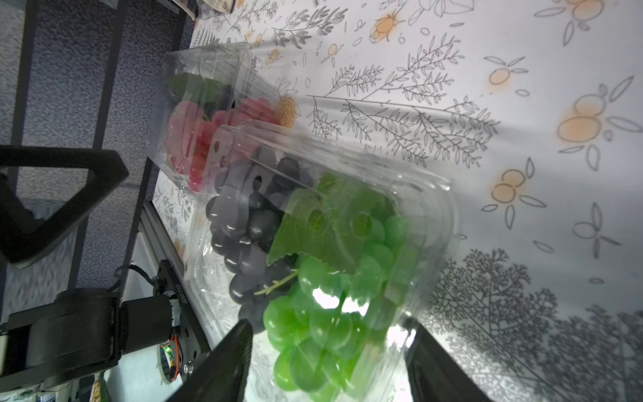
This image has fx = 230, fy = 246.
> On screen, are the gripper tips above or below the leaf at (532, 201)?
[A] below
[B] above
A
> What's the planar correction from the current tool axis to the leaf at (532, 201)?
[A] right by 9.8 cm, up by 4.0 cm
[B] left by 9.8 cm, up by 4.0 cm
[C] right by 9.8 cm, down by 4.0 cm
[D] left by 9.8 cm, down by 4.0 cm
A
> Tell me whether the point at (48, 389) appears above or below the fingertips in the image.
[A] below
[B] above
A
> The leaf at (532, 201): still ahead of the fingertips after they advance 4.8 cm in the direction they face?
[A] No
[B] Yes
A
